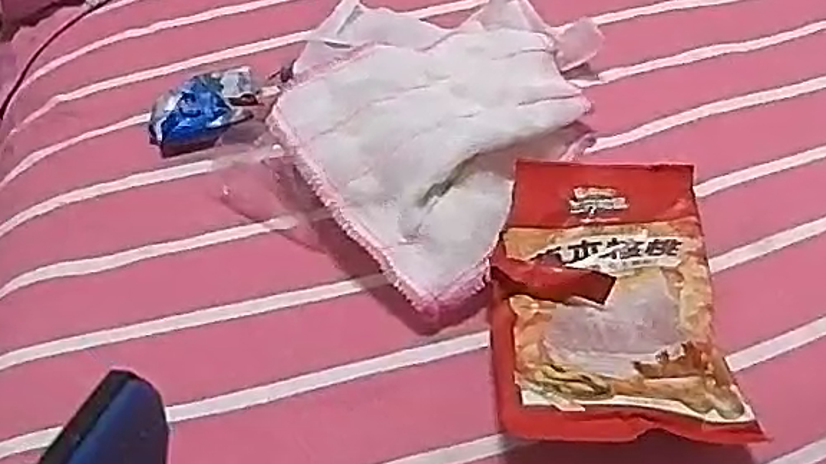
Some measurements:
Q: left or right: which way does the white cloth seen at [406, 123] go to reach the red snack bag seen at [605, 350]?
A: Right
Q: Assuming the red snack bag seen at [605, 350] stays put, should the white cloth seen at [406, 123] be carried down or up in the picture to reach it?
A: Down
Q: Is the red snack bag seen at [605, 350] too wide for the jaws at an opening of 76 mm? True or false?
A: True
